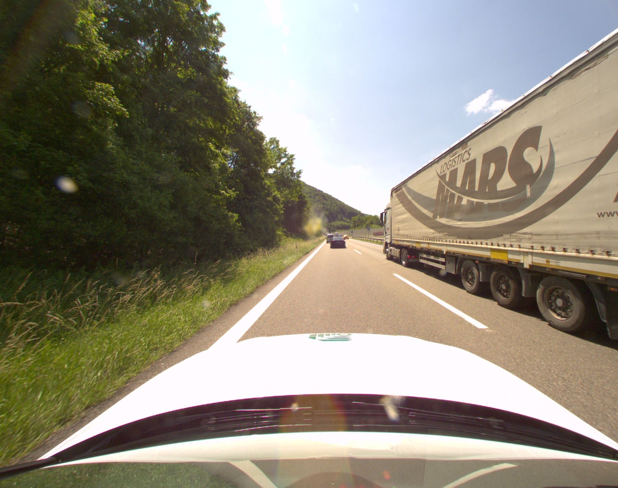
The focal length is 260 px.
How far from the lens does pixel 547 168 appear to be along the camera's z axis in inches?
154

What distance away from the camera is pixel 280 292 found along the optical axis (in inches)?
292

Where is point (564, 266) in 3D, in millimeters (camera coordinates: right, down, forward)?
(3904, 337, 3778)

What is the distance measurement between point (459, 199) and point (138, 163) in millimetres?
8408

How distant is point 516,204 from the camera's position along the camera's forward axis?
4.67 m

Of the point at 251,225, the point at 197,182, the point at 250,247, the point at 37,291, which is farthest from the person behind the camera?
the point at 251,225

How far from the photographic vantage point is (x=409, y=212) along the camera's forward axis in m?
11.1

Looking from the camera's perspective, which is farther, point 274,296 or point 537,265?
point 274,296

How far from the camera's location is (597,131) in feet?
10.2

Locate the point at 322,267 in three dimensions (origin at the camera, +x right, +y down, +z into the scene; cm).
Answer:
(70, 112, 1305)

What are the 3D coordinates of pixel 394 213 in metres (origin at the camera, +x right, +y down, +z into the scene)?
(4.57, -1.58, 13.59)

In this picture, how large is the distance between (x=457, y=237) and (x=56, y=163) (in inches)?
379

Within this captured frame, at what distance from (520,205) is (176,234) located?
423 inches

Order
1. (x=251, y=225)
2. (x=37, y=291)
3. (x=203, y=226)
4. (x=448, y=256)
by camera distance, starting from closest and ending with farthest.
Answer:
1. (x=37, y=291)
2. (x=448, y=256)
3. (x=203, y=226)
4. (x=251, y=225)

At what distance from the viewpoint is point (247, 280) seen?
7.70m

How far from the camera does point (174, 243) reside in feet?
34.9

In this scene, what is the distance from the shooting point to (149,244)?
8969 millimetres

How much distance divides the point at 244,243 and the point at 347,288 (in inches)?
436

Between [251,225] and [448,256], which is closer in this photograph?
[448,256]

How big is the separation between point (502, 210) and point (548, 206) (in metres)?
1.13

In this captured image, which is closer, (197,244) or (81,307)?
(81,307)

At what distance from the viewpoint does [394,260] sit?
599 inches

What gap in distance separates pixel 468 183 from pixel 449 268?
2551mm
